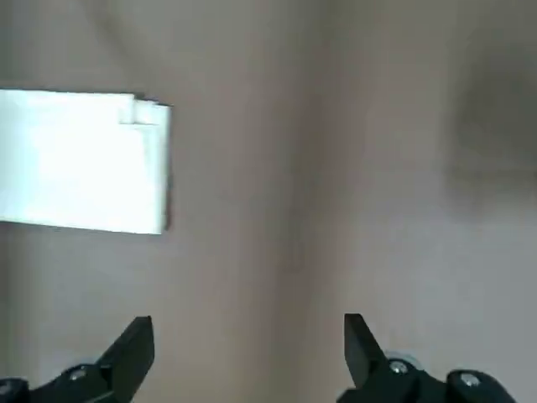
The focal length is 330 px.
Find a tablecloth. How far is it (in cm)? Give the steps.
Location: (79, 159)
Endpoints: (80, 228), (86, 93)
Size in the image = √((86 - 80)² + (228 - 93)²) = 135 px
Real size ≈ 26.2 cm
Distance from the camera = focal length × real size / size in the image = 330 × 26.2 / 135 = 64.0 cm
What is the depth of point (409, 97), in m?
0.58
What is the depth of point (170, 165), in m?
0.62
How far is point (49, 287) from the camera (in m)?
0.67
